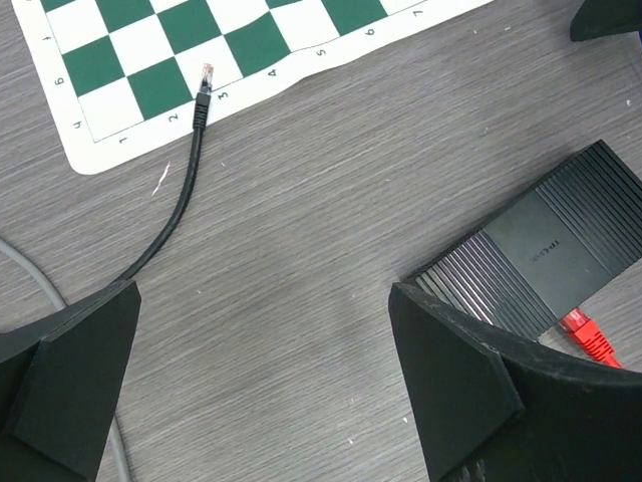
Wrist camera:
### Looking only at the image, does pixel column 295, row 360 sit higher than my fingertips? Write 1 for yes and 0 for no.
0.

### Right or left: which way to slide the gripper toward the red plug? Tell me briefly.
Right, no doubt.

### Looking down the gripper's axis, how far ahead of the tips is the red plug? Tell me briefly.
0.036m in the pointing direction.

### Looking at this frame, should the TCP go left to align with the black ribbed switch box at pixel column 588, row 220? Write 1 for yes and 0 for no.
0

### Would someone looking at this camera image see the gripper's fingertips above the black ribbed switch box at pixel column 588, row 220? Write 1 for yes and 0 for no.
0.

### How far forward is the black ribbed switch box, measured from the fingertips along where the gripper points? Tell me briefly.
0.082m ahead.

